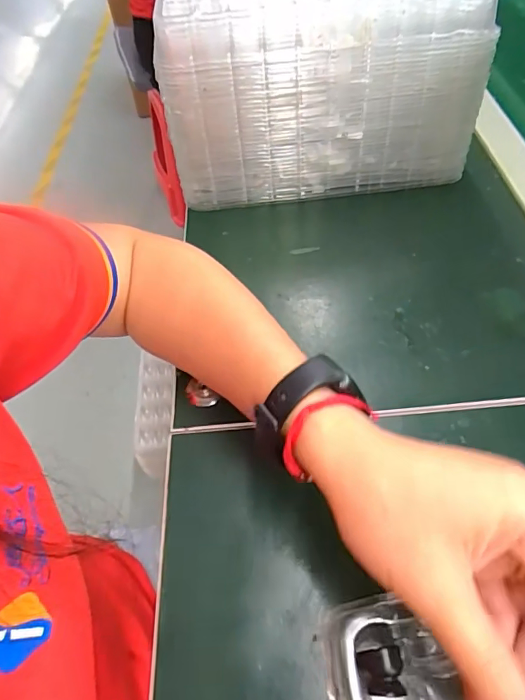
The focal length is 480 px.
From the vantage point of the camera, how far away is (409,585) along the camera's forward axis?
18.1 centimetres

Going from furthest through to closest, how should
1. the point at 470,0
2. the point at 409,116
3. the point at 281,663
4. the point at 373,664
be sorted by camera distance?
the point at 409,116 → the point at 470,0 → the point at 281,663 → the point at 373,664

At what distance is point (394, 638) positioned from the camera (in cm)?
22.3

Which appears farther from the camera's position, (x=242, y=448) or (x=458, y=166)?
(x=458, y=166)

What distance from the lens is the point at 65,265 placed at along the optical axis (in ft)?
0.843

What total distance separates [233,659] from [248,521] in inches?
2.46

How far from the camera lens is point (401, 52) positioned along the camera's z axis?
345 millimetres

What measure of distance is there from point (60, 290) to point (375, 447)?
17.7 cm

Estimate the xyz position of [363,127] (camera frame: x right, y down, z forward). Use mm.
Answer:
(85, -188, 386)

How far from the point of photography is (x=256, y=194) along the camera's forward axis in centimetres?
42.9

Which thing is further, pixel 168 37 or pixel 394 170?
pixel 394 170

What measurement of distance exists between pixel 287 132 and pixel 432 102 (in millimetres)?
123

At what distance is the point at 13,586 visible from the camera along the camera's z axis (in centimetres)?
20.3

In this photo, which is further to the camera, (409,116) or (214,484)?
(409,116)

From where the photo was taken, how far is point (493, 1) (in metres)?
0.326

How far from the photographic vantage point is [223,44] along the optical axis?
325 millimetres

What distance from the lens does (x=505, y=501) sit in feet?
0.585

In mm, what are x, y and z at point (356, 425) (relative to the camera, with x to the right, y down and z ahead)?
(42, 32, 215)

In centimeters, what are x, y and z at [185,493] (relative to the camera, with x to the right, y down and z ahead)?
(-4.5, 8.2, 29.1)

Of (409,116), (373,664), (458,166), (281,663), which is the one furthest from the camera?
(458,166)

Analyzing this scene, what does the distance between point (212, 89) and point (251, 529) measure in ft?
1.003

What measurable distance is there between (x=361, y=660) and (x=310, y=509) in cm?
8.6

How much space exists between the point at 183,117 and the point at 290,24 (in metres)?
0.106
